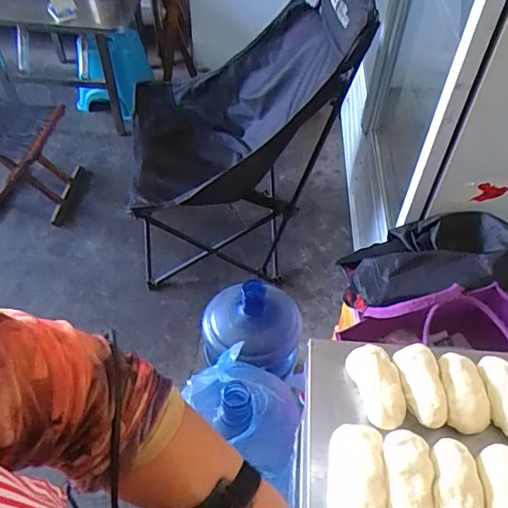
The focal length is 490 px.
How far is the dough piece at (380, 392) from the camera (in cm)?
56.0
